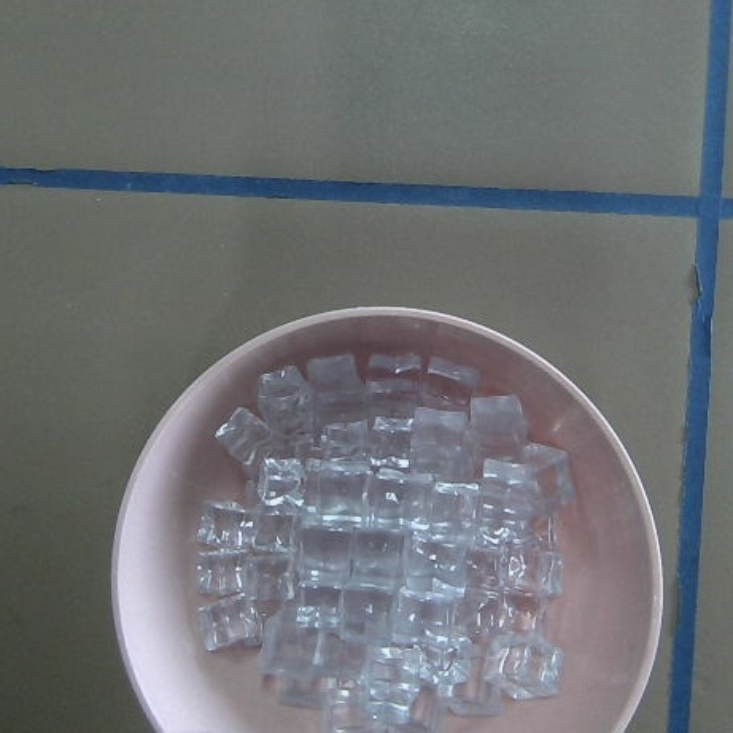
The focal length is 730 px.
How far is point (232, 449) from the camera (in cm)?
32.2
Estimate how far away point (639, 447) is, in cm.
36.0
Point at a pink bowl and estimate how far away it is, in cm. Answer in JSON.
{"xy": [606, 614], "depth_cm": 29.7}
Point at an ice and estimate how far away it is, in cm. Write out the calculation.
Pixel: (229, 622)
Endpoints: (201, 628), (257, 614)
Size in the image = sqrt((257 - 201)^2 + (628 - 614)^2) = 58 px
Actual size ≈ 2.5 cm
Distance from the camera = focal length * actual size / size in the image = 730 * 2.5 / 58 = 31.5 cm
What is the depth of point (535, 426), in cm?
31.8
